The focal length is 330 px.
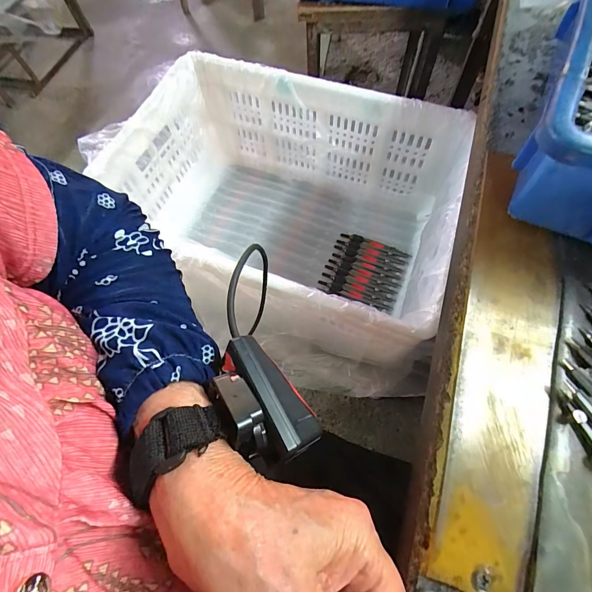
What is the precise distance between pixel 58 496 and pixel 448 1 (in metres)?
0.940

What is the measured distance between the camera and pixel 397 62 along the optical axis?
122.8 cm

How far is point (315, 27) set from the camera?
25.99 inches

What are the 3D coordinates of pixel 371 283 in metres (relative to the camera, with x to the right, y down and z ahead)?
(0.129, -0.021, 0.561)

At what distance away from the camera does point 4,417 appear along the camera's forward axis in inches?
4.68

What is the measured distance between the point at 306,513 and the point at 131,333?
126mm

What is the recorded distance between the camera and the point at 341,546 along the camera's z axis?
0.137 meters

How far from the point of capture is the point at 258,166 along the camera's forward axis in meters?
0.674

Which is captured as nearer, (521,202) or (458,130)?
(521,202)

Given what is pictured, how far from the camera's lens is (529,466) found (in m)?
0.171

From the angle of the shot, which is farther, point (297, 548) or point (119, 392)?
point (119, 392)

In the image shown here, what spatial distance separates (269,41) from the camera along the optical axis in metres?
1.315

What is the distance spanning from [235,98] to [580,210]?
52.6 centimetres

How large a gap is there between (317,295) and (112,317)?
20.7 cm

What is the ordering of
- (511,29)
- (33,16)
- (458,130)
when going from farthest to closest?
1. (33,16)
2. (458,130)
3. (511,29)

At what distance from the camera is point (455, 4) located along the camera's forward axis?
67.8 cm

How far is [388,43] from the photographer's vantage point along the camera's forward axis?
122.2 cm

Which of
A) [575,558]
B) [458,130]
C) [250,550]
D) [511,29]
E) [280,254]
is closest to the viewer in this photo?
[250,550]

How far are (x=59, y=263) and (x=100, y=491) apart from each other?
13.3 cm

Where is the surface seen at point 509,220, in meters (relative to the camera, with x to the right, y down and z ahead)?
(0.152, -0.054, 0.232)

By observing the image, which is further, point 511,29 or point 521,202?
point 511,29

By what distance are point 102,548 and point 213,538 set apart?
0.235ft

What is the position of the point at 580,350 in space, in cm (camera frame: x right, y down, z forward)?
(16.6, 3.2, 19.0)
